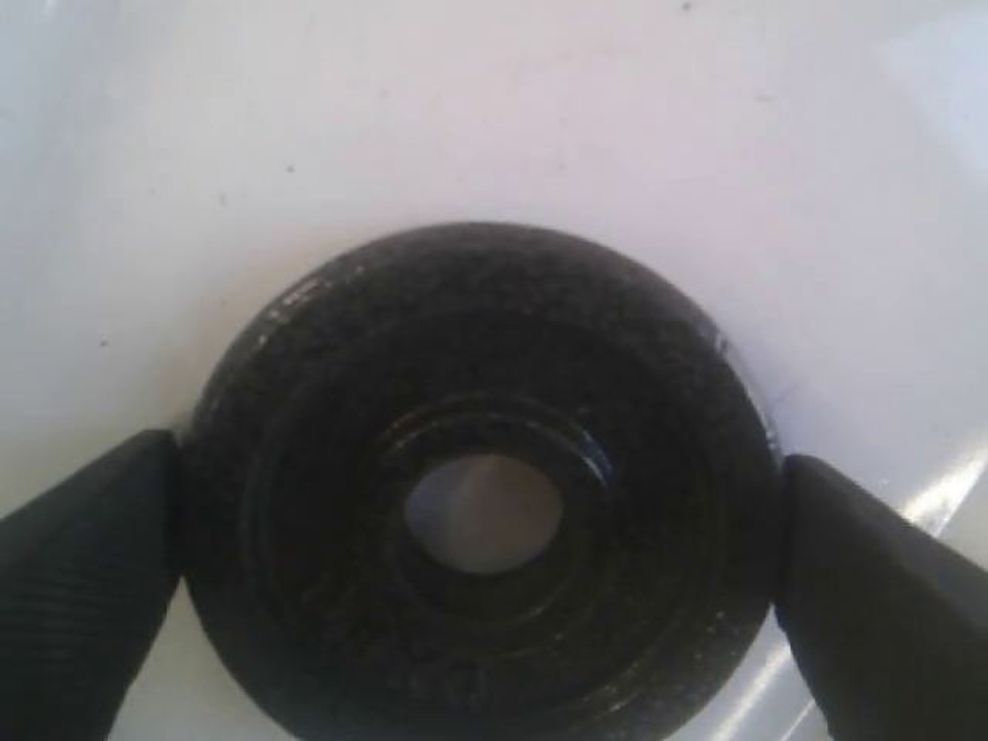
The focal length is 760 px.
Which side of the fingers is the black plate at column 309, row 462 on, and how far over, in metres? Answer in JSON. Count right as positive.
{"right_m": -0.026}
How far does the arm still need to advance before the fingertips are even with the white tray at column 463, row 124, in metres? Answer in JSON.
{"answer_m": 0.008}
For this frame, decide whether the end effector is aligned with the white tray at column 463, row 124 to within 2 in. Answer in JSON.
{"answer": false}
